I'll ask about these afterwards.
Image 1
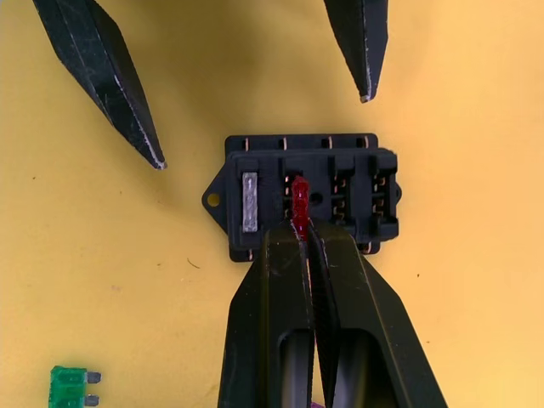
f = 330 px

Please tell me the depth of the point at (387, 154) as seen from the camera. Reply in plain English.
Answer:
Roughly 0.128 metres.
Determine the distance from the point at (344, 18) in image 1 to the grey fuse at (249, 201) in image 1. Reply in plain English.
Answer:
Around 0.068 metres.
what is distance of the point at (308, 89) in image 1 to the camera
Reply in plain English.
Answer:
About 0.145 metres.
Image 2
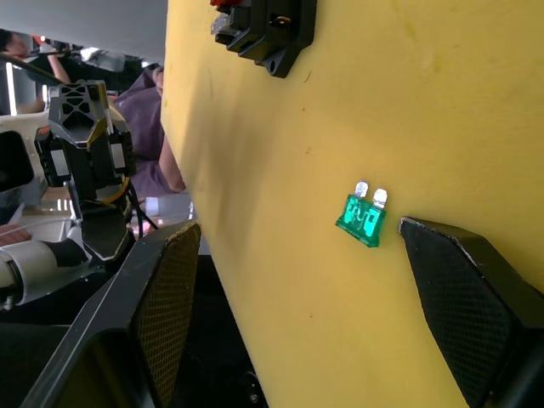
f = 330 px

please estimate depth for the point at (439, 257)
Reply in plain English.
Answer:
It's about 0.081 metres away.
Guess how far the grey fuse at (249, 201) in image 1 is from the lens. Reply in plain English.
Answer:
About 0.122 metres.
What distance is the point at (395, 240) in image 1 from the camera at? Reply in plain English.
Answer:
Close to 0.153 metres.
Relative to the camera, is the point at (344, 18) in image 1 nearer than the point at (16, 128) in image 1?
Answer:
yes
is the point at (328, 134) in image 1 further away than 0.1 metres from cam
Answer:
yes
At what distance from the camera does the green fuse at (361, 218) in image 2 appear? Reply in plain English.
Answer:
0.115 metres or so.
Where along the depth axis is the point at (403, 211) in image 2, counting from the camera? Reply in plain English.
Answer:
Estimated at 0.101 metres.
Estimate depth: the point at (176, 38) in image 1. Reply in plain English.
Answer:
The depth is 0.135 metres.
